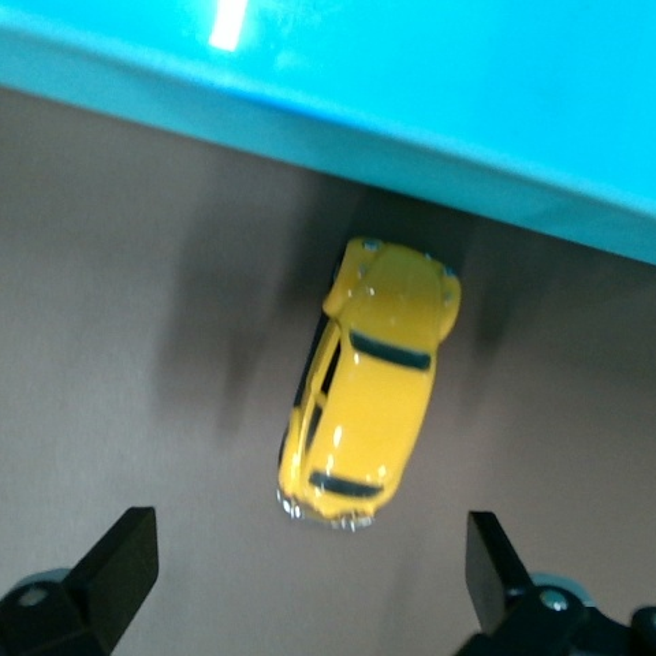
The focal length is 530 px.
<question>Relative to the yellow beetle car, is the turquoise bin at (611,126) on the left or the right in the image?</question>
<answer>right</answer>
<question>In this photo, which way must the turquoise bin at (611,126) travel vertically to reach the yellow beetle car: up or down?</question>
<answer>down</answer>
